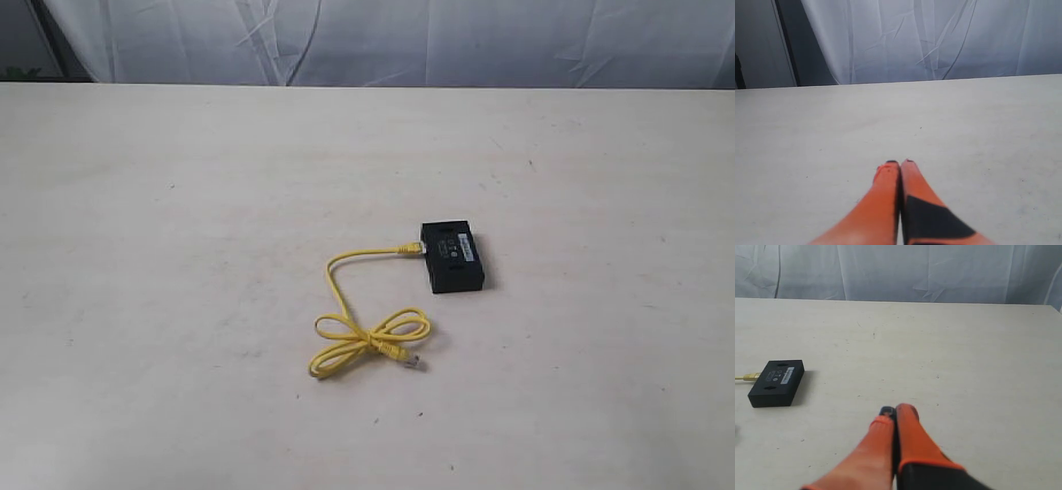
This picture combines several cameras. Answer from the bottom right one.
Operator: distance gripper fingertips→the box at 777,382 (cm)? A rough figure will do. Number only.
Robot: 30
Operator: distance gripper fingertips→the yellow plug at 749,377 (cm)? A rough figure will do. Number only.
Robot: 35
